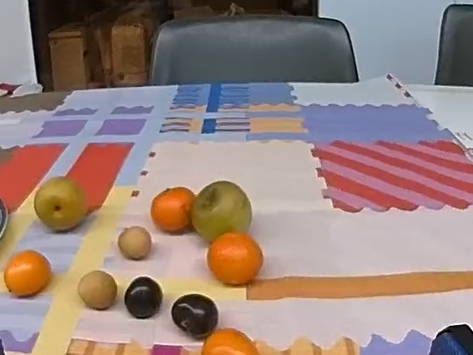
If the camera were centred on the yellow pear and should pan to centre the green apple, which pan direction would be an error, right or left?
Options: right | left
left
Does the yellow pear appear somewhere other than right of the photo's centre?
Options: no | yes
yes
